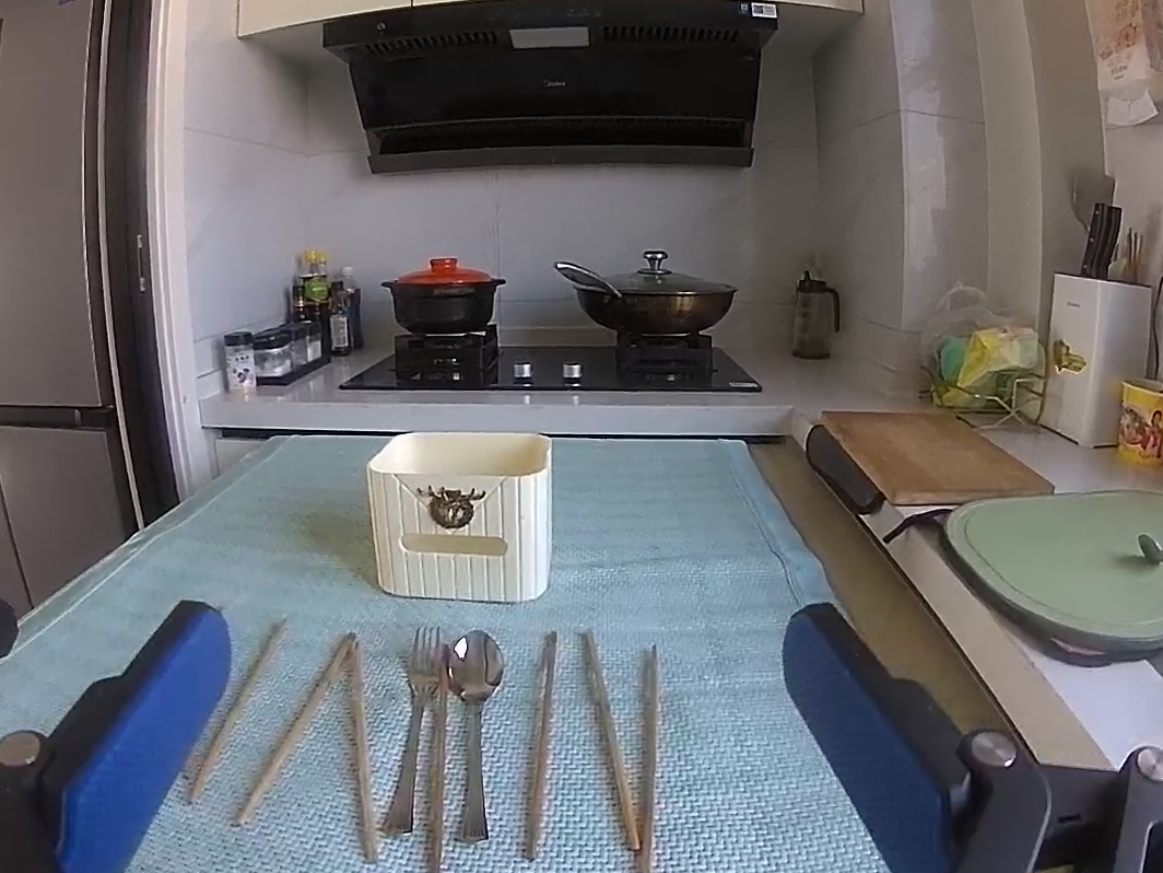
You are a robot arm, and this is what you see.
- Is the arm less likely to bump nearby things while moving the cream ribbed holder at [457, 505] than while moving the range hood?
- yes
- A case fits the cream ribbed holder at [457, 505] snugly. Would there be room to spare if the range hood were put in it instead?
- no
